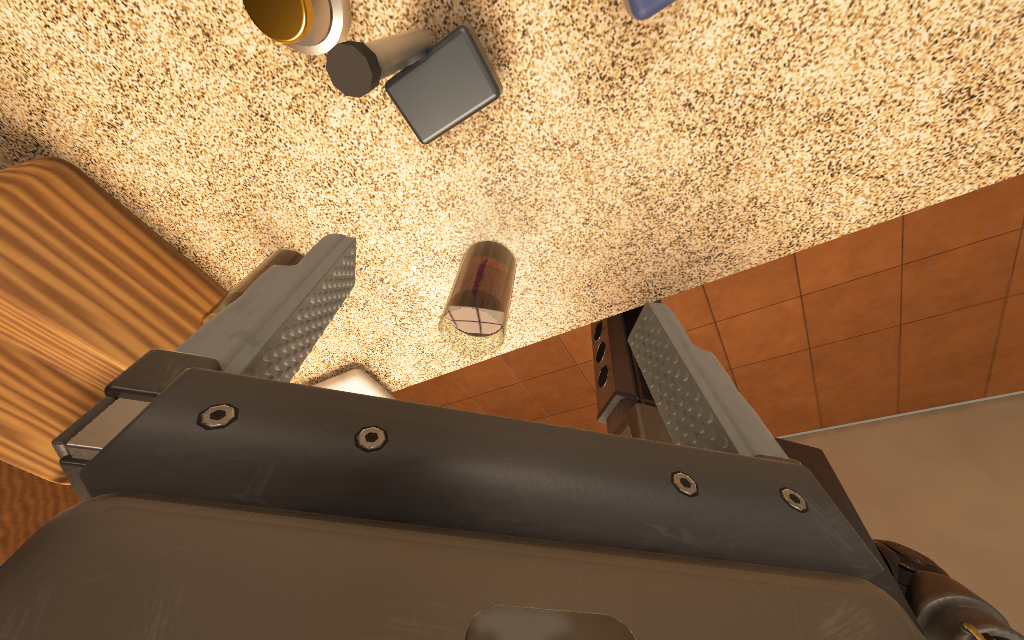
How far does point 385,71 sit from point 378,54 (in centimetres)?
1.6

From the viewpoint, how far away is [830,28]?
1.413ft

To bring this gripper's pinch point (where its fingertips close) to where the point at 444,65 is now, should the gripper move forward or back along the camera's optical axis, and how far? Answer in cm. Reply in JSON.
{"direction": "forward", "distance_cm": 28.5}

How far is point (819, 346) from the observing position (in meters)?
1.918

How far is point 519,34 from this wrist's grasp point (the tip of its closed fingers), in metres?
0.449

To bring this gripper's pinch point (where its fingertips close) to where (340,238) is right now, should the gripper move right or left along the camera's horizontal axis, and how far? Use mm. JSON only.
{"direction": "left", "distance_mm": 55}

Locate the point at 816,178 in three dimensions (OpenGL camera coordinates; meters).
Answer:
(0.413, 0.192, -0.532)

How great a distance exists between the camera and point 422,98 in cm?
46.1

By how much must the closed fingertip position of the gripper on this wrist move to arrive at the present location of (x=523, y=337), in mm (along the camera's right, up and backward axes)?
(26, -45, -623)

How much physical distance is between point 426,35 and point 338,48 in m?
0.188

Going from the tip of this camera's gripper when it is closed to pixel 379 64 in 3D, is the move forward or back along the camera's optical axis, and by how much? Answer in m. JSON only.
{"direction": "forward", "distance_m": 0.168}

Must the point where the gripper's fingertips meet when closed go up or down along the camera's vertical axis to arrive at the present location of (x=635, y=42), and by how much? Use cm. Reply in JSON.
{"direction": "up", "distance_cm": 31.2}

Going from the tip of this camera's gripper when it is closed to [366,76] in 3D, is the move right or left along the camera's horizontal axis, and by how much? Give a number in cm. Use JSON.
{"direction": "left", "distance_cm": 10.8}

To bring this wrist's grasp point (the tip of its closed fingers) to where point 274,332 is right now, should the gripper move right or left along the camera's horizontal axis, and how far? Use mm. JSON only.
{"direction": "left", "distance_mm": 51}

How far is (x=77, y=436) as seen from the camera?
0.189 ft

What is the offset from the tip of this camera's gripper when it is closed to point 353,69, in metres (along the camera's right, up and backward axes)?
(-0.117, 0.180, -0.146)

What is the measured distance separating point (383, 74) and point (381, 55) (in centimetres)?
1.4

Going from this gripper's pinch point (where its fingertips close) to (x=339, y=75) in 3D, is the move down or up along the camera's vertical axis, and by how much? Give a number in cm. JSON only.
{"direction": "up", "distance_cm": 17.8}

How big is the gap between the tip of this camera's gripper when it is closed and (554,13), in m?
0.450

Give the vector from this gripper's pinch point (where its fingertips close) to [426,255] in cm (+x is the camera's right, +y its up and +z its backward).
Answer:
(-14.3, 10.0, -52.1)
